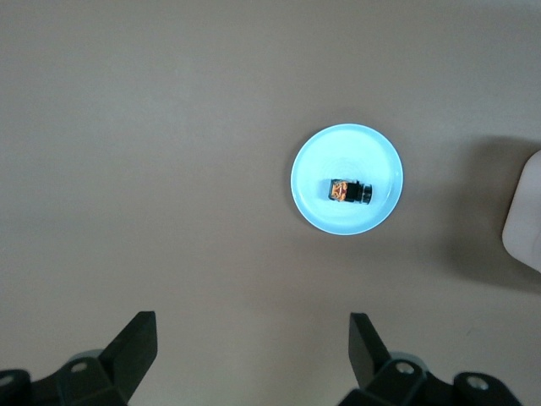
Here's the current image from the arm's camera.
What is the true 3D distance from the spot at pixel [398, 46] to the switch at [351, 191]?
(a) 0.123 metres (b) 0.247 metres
(b)
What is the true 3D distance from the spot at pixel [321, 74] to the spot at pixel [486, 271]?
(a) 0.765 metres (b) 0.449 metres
(b)
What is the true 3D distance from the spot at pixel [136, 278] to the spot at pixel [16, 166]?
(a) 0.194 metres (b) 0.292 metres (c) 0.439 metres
(b)
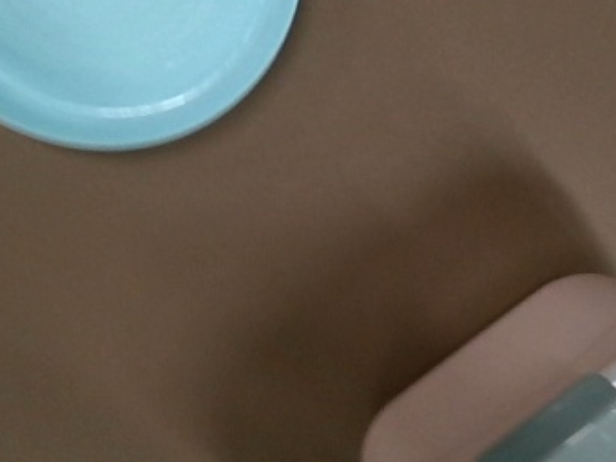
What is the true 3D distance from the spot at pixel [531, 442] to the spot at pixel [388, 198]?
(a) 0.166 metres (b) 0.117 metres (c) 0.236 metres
(a)
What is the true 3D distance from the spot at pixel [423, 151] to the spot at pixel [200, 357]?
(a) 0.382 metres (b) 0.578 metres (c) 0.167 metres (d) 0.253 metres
(c)
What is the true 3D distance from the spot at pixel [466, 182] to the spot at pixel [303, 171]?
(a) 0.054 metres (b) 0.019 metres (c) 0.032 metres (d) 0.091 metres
(d)
